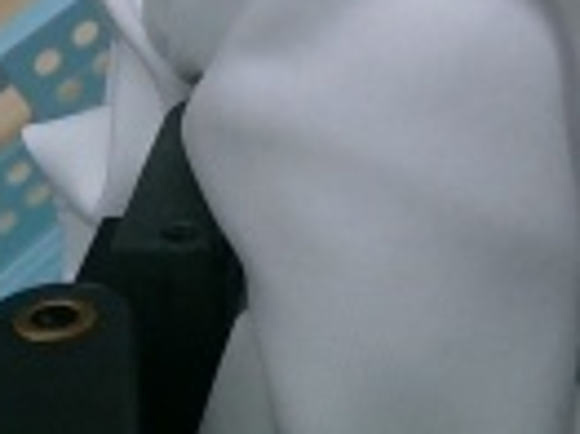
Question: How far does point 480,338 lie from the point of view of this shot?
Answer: It's 0.073 m away.

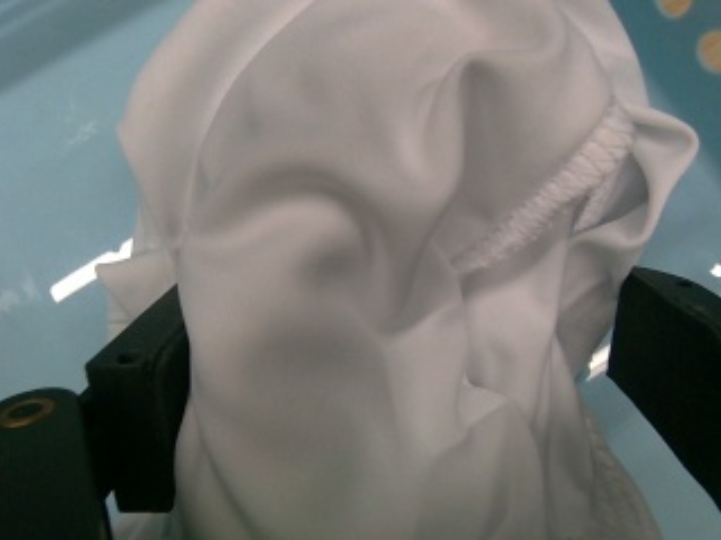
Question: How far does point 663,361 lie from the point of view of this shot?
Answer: It's 0.076 m away.

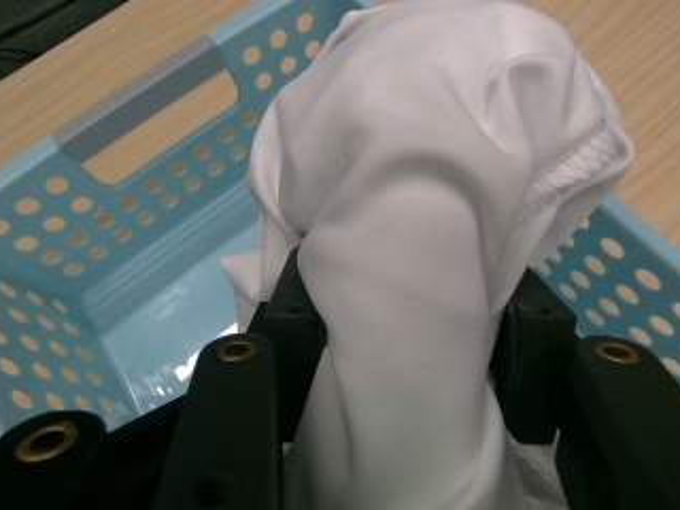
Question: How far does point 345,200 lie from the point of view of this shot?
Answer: It's 0.076 m away.

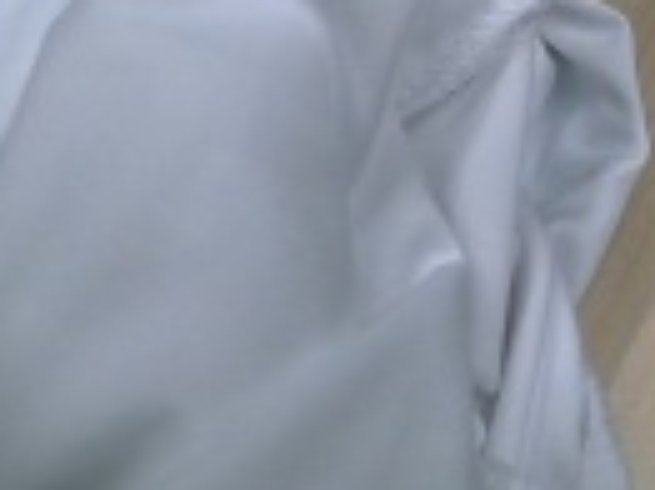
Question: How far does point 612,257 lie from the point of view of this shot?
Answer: It's 0.176 m away.

